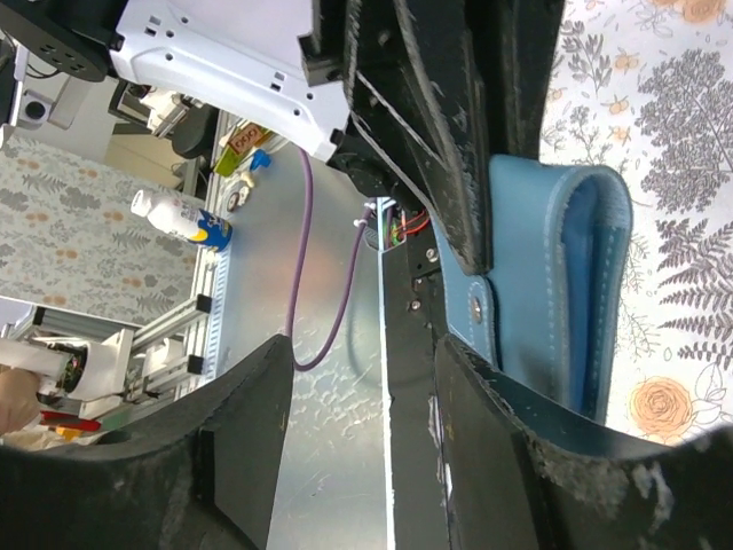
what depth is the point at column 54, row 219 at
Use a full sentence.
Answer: The depth of the point at column 54, row 219 is 2.02 meters.
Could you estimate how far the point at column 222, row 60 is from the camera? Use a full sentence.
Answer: The distance between the lens and the point at column 222, row 60 is 0.41 meters.
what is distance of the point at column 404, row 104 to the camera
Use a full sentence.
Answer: The camera's distance to the point at column 404, row 104 comes out to 0.17 meters.
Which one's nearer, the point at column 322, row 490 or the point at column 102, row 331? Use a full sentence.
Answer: The point at column 322, row 490 and the point at column 102, row 331 differ in depth, and the closer of them is the point at column 322, row 490.
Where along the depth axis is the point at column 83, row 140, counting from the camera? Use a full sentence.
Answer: The depth of the point at column 83, row 140 is 2.22 meters.
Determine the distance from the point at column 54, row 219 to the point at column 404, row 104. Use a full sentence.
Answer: Taking depth into account, the point at column 54, row 219 and the point at column 404, row 104 are 2.27 meters apart.
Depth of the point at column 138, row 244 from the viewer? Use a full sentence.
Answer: The point at column 138, row 244 has a depth from the camera of 2.19 meters.
